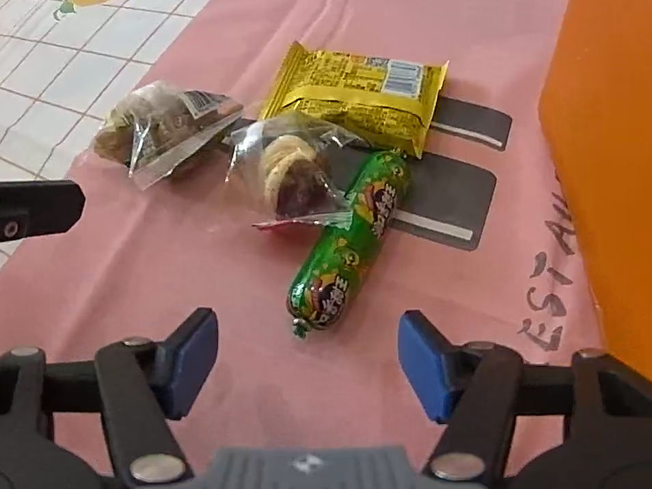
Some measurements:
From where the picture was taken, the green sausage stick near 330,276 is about 18.9 cm away.
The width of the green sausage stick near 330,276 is 2.3 cm.
